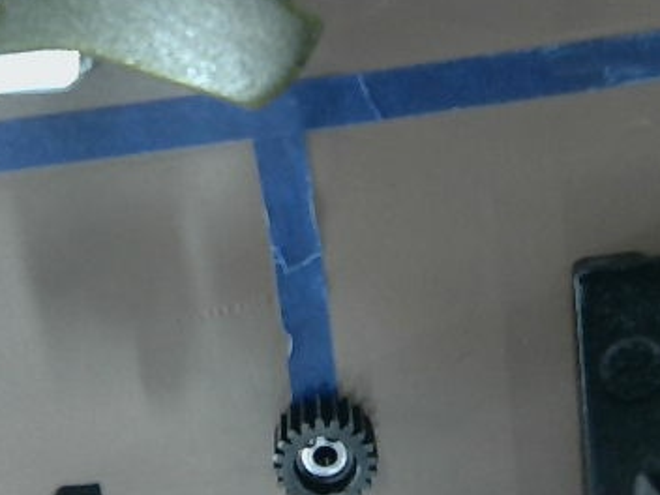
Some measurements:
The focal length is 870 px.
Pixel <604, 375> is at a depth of 17.9 cm.
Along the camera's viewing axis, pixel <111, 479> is 19.2 cm out.
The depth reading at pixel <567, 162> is 17.5 cm.
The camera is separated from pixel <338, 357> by 18.6 cm.
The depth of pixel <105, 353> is 18.3 cm.
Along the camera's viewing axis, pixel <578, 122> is 17.3 cm out.
